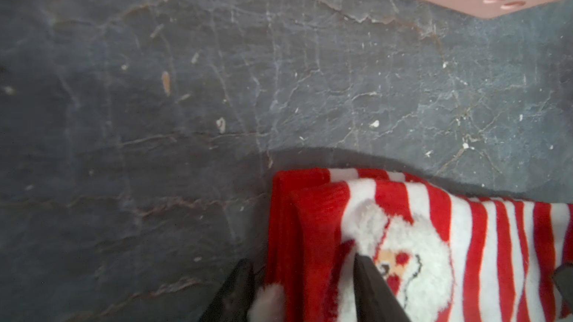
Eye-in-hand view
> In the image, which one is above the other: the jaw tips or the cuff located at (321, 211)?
the cuff located at (321, 211)
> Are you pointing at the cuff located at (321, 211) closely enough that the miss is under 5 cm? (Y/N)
Y
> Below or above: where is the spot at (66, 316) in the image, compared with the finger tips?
below
